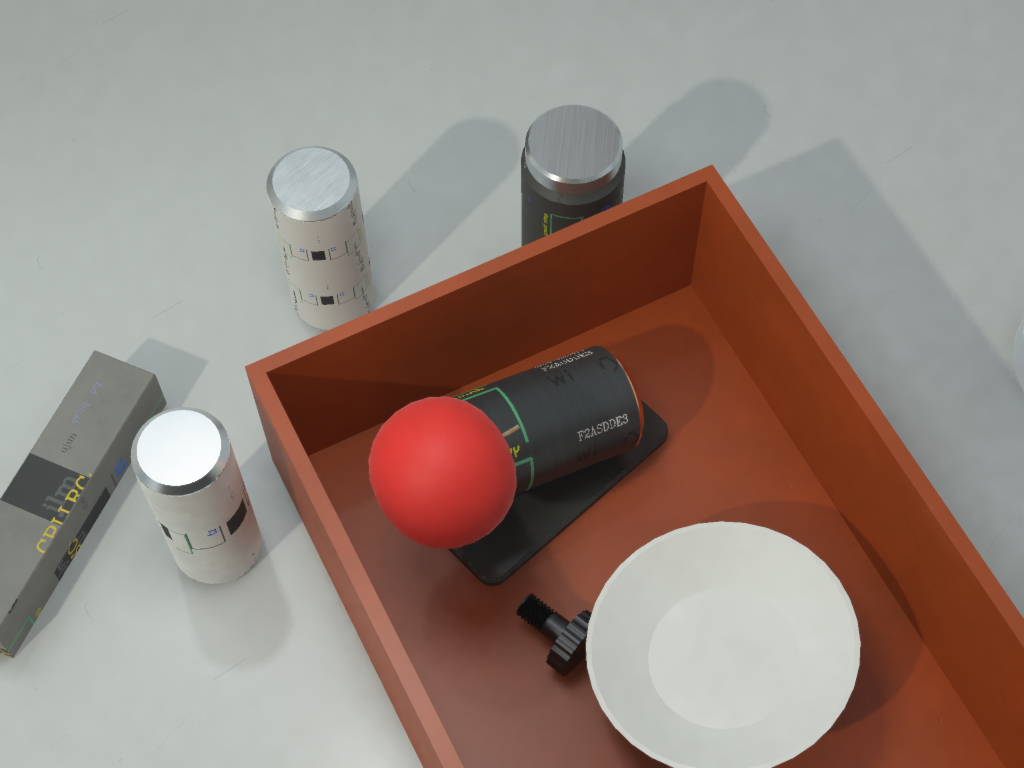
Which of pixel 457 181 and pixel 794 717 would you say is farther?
pixel 457 181

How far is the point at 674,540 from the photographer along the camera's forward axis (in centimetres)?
100.6

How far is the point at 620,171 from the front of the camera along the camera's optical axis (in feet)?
3.409

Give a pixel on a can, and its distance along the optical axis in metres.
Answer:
(197,494), 0.931 metres

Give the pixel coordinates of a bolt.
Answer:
(558,633)

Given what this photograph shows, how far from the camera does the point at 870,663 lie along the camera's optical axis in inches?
39.86

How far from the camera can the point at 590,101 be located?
47.60 inches

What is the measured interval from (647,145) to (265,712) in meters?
0.461

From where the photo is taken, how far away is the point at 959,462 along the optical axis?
42.36 inches

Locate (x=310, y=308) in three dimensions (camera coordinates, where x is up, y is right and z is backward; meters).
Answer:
(0.047, -0.127, -1.099)

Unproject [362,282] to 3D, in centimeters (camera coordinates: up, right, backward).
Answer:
(6.3, -9.3, -109.2)

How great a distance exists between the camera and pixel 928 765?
38.73 inches

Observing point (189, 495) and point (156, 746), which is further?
point (156, 746)

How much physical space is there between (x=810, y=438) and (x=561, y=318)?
17.0cm

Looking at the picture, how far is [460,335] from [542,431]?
0.287 feet

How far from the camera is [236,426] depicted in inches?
43.00

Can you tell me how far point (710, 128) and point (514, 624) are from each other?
0.384 meters

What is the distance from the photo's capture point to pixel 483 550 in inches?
40.91

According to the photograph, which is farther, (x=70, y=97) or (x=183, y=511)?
(x=70, y=97)
